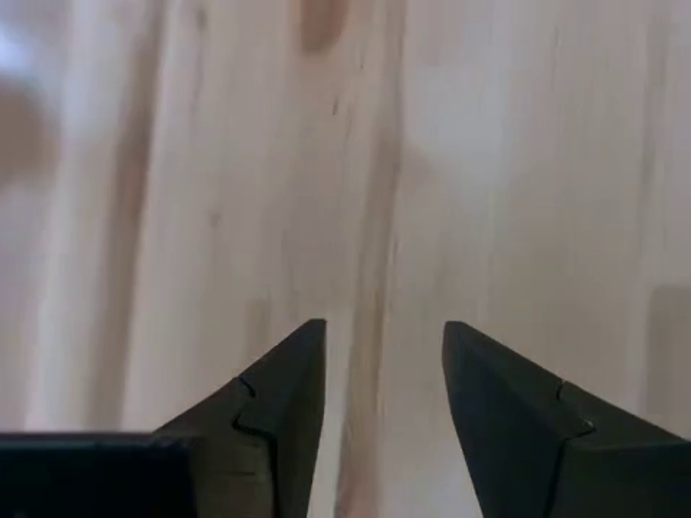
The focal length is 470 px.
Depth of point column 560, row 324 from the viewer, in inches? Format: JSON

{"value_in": 5.7}

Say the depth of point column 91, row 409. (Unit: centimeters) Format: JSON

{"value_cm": 17.4}

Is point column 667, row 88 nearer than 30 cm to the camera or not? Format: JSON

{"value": true}

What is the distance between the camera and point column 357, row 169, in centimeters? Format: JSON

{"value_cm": 16.1}

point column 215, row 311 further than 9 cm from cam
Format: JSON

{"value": true}

